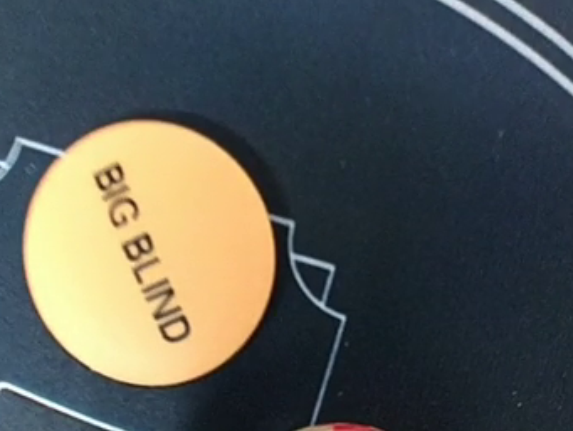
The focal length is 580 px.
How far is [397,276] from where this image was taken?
0.105m

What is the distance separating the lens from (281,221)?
4.17 inches

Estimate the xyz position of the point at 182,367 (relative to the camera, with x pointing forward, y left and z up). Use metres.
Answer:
(0.103, 0.019, -0.028)

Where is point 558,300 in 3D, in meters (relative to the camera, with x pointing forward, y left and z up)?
(0.103, -0.053, -0.017)

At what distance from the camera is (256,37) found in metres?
0.107

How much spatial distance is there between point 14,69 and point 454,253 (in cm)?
9.6

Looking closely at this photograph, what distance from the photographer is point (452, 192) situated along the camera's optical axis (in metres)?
0.104

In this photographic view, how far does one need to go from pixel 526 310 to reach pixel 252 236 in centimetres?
5.4

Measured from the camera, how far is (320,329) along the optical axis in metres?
0.106

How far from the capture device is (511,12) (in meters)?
0.103

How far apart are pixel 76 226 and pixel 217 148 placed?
0.031 metres

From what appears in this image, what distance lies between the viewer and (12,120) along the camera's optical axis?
0.359 ft

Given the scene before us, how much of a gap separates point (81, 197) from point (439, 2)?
0.257ft

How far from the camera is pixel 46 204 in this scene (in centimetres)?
10.4

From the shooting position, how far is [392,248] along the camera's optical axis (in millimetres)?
105

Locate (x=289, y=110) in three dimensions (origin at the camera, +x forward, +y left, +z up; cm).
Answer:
(10.6, -0.1, 2.0)

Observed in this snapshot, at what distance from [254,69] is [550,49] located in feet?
0.193

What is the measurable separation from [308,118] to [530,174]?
4.4 centimetres
